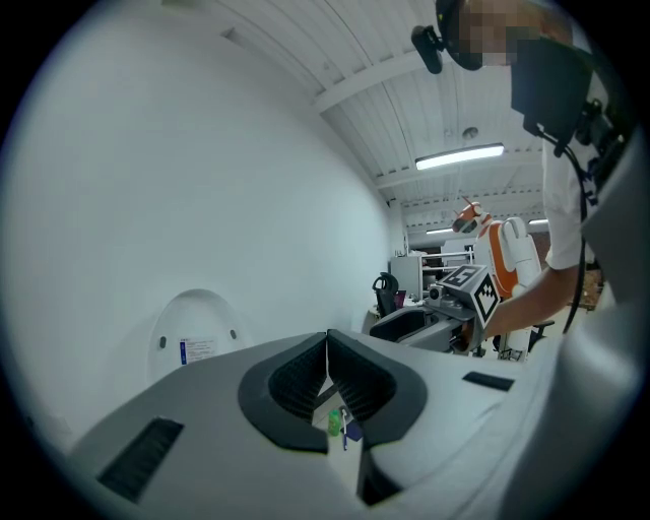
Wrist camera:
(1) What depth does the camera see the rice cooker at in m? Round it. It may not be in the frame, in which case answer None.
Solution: None
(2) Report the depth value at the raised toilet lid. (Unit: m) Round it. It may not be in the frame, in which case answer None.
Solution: 0.4 metres.
